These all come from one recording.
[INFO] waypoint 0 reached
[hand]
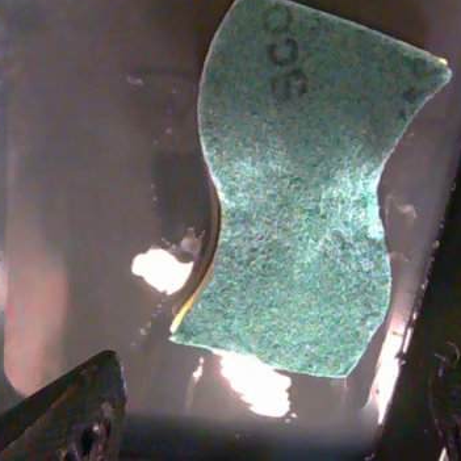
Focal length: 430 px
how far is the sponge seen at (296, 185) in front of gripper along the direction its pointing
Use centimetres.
approx. 6.0 cm

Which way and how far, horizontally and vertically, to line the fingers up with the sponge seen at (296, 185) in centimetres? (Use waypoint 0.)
right by 0.6 cm, then up by 2.3 cm

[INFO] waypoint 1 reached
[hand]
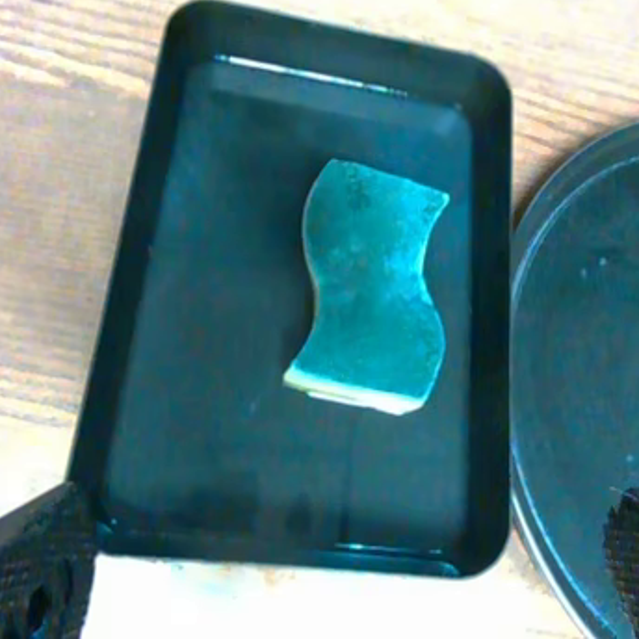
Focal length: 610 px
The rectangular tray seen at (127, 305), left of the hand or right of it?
left

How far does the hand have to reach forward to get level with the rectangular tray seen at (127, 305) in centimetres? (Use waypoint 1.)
approx. 18.2 cm

